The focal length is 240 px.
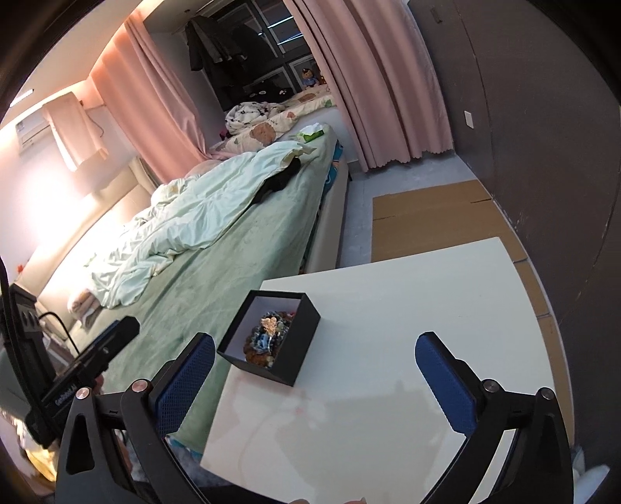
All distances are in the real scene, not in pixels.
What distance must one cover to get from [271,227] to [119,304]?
81.4 centimetres

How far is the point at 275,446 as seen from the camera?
0.23 meters

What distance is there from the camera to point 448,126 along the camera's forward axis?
1211mm

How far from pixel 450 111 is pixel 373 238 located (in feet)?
3.48

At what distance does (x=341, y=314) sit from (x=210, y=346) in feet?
0.85

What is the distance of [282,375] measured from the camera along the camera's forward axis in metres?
0.27

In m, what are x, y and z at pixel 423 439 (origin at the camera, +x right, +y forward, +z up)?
(0.111, 0.177, -0.174)

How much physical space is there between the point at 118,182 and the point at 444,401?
272.8 cm

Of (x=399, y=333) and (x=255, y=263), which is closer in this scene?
(x=399, y=333)

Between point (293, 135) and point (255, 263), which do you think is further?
point (293, 135)

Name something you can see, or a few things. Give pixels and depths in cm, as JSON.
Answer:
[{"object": "bed", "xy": [233, 263], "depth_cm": 59.1}]

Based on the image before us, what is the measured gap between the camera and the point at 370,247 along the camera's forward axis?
1.09 m

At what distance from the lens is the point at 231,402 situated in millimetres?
297

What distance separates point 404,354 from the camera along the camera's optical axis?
0.26 m

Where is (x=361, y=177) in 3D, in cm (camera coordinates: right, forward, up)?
(35.1, 166.4, 66.6)

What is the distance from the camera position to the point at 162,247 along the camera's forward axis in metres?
0.82

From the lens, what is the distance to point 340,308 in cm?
35.2

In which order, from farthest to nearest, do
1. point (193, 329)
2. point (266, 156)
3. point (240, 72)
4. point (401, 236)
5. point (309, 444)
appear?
point (240, 72) > point (401, 236) > point (266, 156) > point (193, 329) > point (309, 444)
